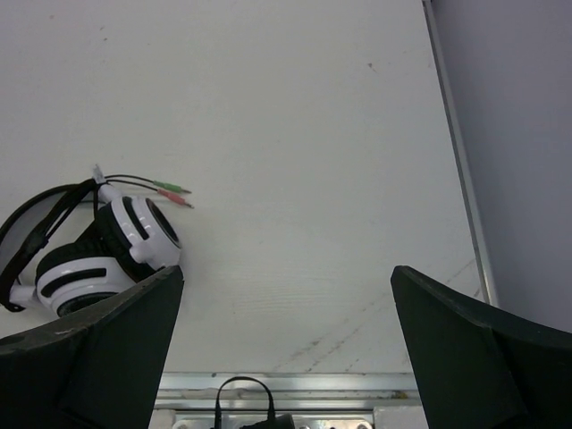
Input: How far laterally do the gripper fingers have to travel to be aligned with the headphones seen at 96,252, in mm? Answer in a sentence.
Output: The arm's lateral step to align the jaws with the headphones seen at 96,252 is 179 mm left.
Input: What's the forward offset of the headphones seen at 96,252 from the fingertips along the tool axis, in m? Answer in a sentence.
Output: Counting only the direction the gripper points, the headphones seen at 96,252 is ahead of the jaw tips by 0.11 m.
